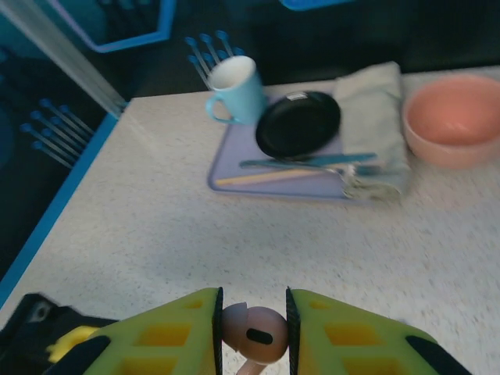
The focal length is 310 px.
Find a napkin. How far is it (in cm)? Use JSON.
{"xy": [367, 95], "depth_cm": 48.0}
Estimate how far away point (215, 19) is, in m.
0.54
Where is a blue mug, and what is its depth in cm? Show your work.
Pixel: (237, 90)
Edges: (235, 122), (239, 55)
Span in pixels = √((239 - 235)² + (122 - 55)²) = 67 px
Real span ≈ 11.5 cm
Distance from the camera = focal length × real span / span in pixels = 310 × 11.5 / 67 = 53.2 cm
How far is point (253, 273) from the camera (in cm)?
43.2
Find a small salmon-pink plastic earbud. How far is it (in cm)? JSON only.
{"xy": [254, 331], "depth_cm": 8.4}
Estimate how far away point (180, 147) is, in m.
0.64
